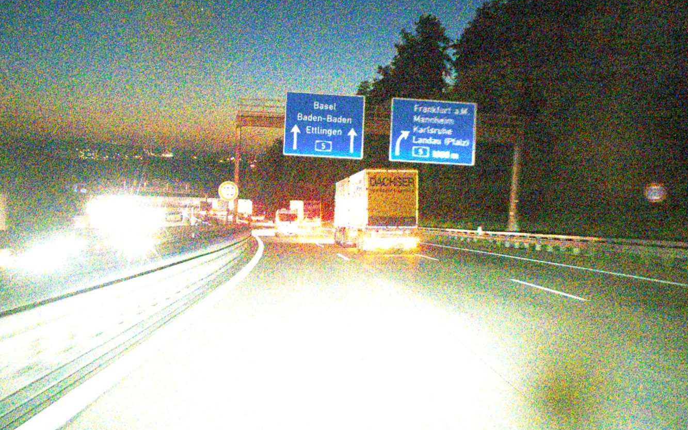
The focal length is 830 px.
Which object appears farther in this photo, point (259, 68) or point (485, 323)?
point (259, 68)

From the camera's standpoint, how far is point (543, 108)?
66587 millimetres

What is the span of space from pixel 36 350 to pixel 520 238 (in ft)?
139

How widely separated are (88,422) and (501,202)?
61896 mm

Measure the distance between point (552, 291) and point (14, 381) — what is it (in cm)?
1322

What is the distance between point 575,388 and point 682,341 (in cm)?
380

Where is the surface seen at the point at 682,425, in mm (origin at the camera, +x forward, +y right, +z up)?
(6476, 2635, -1566)

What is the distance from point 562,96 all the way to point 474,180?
42.7 feet

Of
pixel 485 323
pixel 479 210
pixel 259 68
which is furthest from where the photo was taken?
pixel 479 210

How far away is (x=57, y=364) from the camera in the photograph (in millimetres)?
9014

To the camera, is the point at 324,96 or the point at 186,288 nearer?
the point at 186,288

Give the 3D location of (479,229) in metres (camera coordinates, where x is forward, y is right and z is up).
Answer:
(58.53, 9.52, -1.02)

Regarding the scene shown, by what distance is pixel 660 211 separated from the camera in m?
36.7

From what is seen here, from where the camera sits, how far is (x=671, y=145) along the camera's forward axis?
39627mm

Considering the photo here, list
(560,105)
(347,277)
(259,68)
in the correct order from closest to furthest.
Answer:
(347,277) → (259,68) → (560,105)

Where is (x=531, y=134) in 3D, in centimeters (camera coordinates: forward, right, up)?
(6955, 1564, 638)

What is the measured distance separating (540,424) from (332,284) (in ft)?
47.4

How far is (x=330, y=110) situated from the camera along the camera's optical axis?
181 ft

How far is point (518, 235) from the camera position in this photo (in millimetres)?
54862

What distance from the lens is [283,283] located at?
2151 centimetres

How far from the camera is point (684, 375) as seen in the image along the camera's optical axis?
844 centimetres

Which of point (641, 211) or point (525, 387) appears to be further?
point (641, 211)

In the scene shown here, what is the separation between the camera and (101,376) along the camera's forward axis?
27.7 feet
